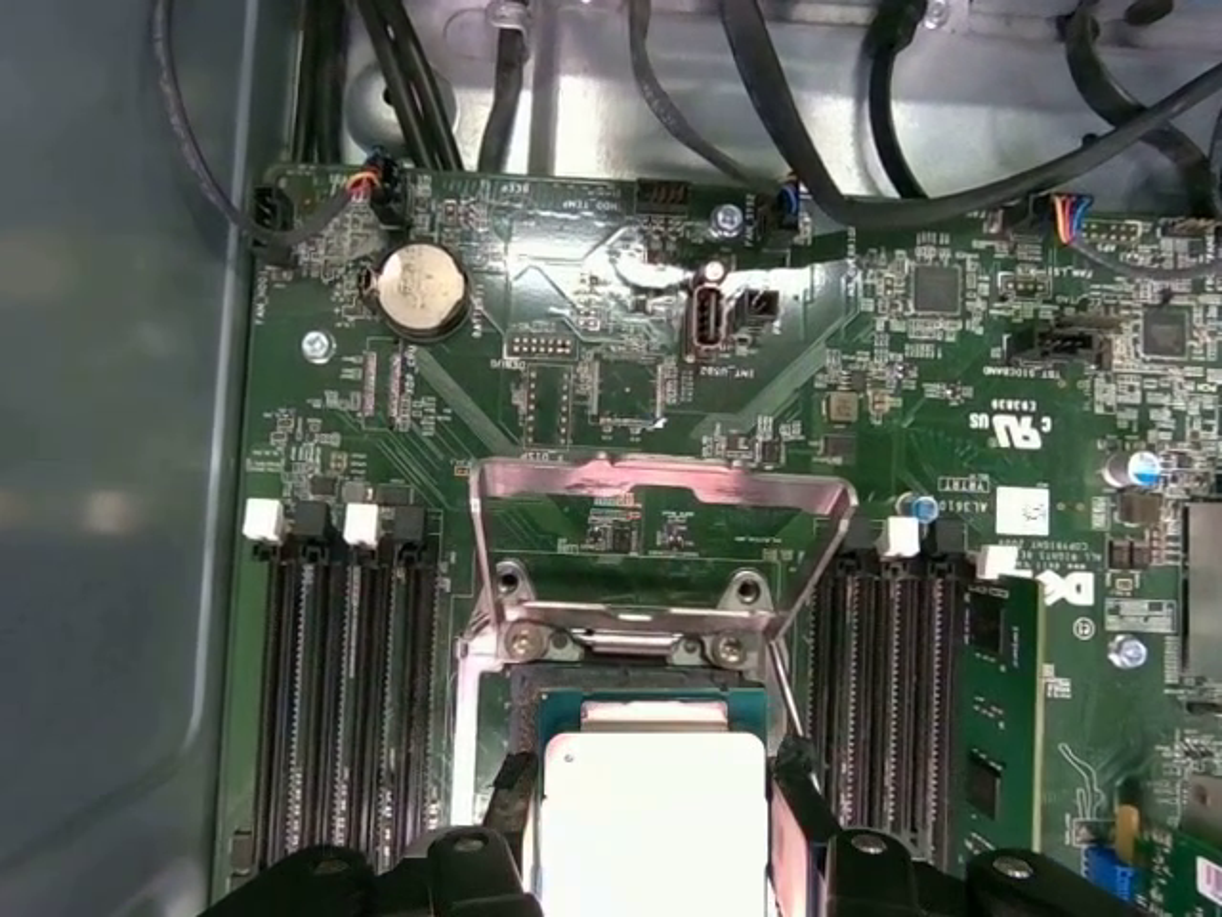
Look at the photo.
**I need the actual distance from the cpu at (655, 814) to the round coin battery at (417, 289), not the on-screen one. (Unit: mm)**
Approximately 123 mm.

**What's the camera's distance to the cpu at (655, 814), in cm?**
Approximately 14.4 cm.

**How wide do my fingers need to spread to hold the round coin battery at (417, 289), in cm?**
Approximately 2.1 cm.

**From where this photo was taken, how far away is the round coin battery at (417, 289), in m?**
Approximately 0.172 m.

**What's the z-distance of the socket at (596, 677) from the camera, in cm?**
Approximately 16.3 cm.

